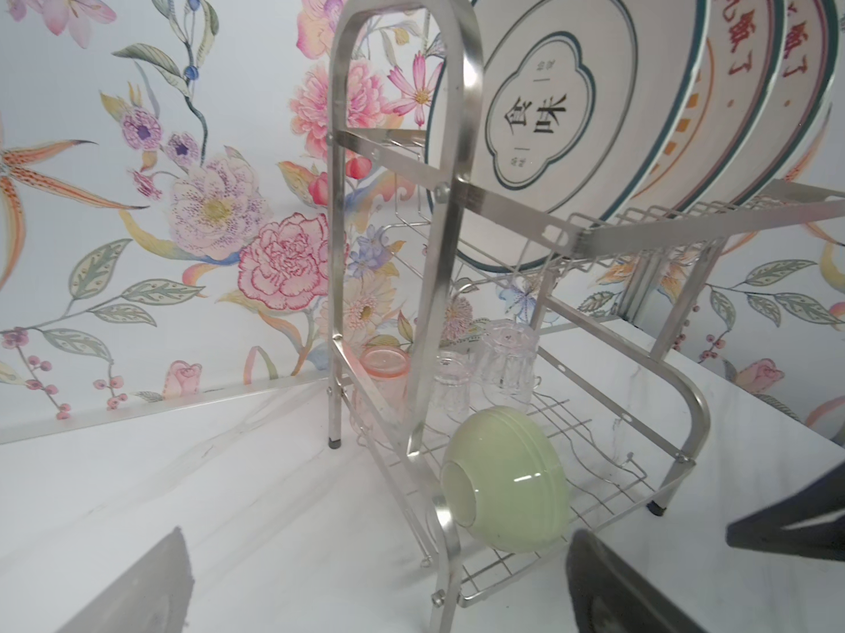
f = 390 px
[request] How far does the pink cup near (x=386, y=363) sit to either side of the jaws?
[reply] right: 12 mm
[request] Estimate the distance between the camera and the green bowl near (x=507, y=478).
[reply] roughly 297 mm
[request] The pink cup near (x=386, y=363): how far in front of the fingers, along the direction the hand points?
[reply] roughly 300 mm
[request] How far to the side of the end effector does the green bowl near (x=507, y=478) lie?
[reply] right: 100 mm
